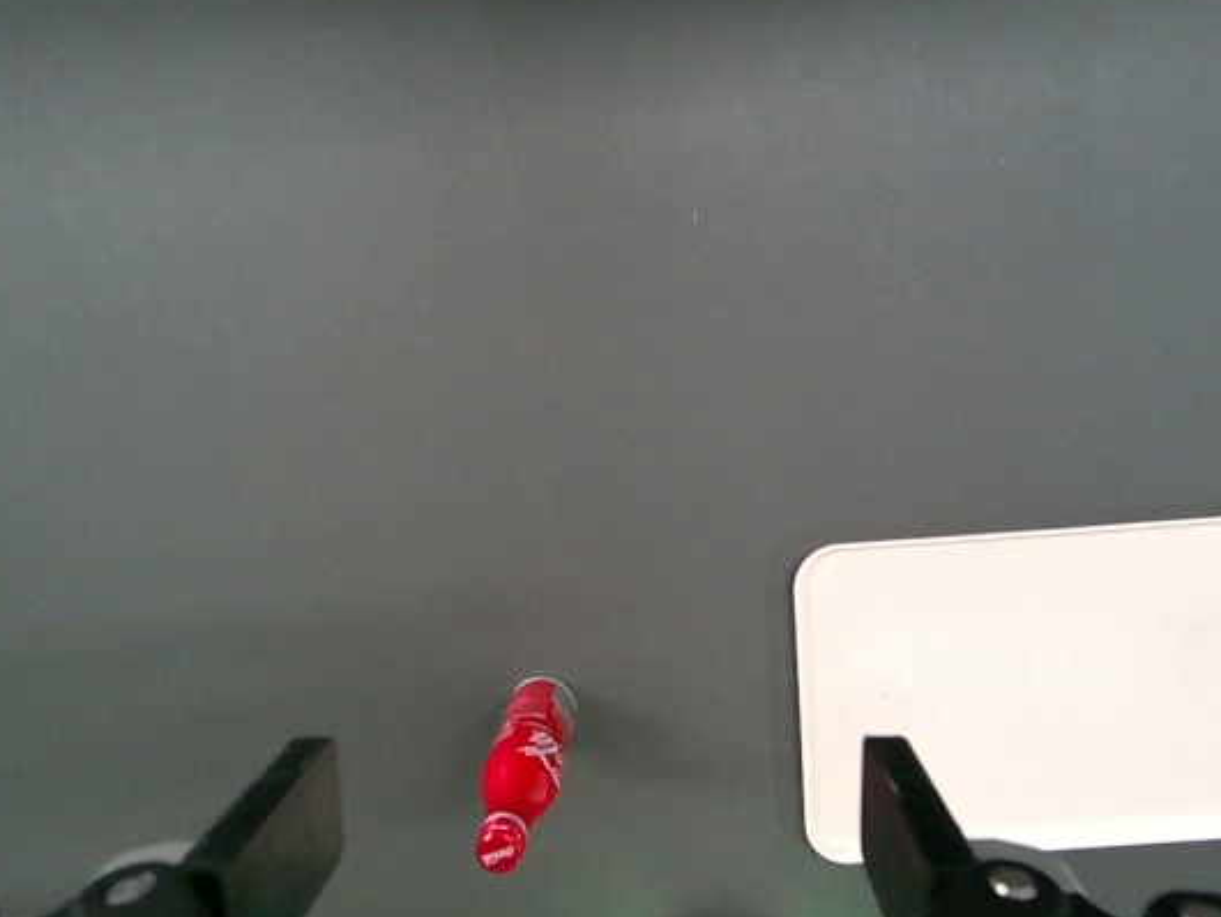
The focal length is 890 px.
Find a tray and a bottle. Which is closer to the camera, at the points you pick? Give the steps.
Tray: at (1051, 687), depth ≈ 68.8 cm
Bottle: at (524, 775), depth ≈ 56.9 cm
Comparison: 56.9 < 68.8
Answer: bottle
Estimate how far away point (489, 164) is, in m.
0.622
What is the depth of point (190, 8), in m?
0.604
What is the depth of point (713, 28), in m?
0.606
